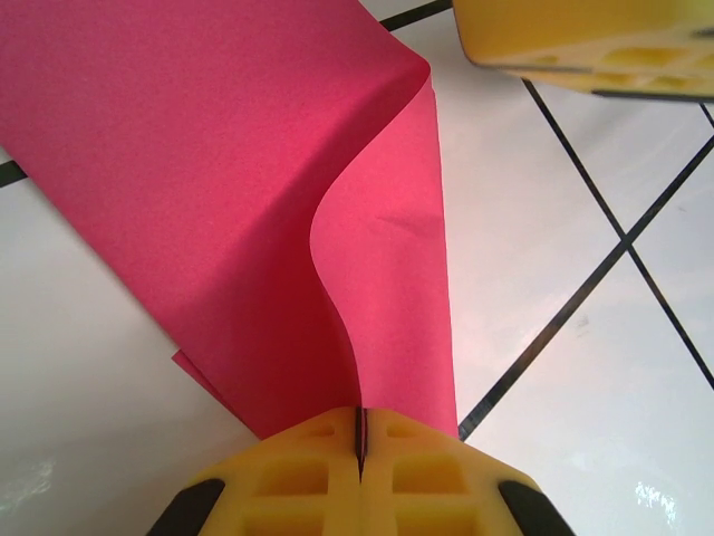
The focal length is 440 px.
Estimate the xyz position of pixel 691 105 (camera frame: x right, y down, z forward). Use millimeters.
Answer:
(149, -73, 194)

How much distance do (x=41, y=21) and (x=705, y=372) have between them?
220 millimetres

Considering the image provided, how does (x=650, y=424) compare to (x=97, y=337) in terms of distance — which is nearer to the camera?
(x=97, y=337)

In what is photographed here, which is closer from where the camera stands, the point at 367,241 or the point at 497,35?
the point at 497,35

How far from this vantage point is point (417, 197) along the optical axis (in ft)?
0.374

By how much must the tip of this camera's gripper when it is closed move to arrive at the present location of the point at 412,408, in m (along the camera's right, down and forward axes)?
(0.012, -0.003, 0.006)

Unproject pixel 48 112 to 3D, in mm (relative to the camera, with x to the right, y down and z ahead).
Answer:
(-60, -31, 85)

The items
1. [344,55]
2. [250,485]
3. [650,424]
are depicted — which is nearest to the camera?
[250,485]

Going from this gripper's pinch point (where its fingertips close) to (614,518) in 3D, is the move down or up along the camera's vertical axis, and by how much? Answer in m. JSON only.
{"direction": "down", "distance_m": 0.037}

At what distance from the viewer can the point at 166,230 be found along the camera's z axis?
89 mm

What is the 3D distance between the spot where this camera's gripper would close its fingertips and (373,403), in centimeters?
0.6

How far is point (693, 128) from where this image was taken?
191mm

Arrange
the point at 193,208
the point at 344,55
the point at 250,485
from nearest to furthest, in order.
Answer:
the point at 250,485, the point at 193,208, the point at 344,55

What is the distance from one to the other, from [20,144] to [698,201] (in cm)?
22.7

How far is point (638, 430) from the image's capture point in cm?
13.7

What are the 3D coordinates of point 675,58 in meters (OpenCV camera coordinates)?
(0.048, -0.032, 0.066)

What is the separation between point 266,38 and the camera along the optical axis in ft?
0.356

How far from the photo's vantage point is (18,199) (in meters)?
0.081

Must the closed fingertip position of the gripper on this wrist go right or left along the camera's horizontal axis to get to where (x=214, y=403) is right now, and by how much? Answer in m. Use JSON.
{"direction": "left", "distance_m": 0.029}

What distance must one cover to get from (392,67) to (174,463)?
11.1 cm

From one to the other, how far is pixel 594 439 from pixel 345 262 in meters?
0.093

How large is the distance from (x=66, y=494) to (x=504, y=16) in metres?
0.109

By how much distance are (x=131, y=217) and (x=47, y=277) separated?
18 mm

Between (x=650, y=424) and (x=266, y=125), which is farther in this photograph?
(x=650, y=424)

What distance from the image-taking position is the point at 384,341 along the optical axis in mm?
100

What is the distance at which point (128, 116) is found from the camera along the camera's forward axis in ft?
0.299

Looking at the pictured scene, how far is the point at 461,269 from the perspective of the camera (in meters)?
0.120
